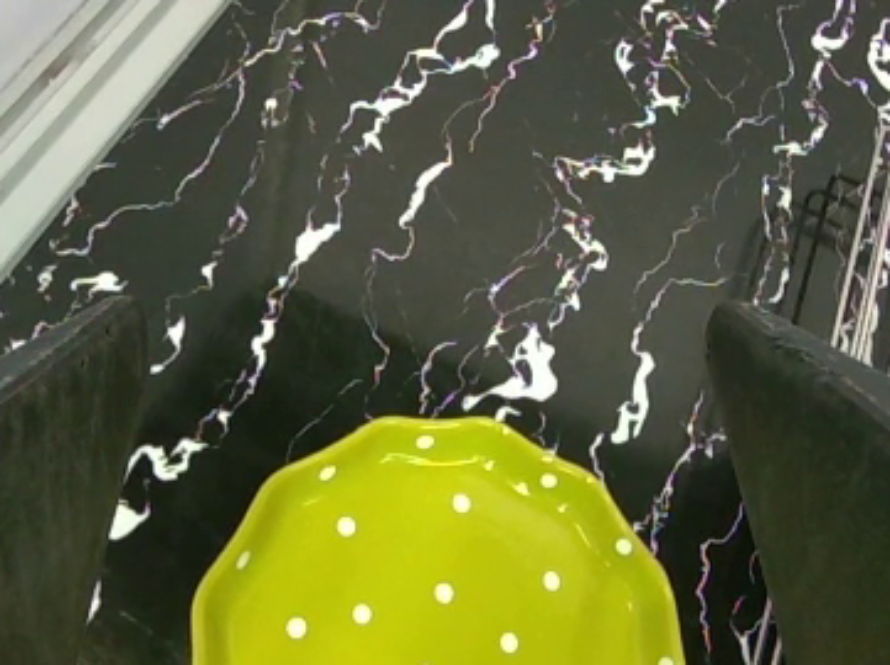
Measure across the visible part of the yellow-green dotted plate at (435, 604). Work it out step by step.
Actual span ≈ 19.0 cm
Edges: (195, 603), (671, 603)
Span in pixels = 671 − 195 = 476 px
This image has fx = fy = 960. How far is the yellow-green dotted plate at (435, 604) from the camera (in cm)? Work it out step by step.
Distance from the camera = focal length × actual span ÷ span in pixels = 960 × 19.0 ÷ 476 = 38.3 cm
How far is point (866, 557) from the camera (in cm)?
9.7
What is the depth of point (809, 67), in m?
0.620
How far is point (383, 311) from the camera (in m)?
0.467
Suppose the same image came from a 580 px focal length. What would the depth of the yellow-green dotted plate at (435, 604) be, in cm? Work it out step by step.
Distance from the camera = focal length × actual span ÷ span in pixels = 580 × 19.0 ÷ 476 = 23.2 cm
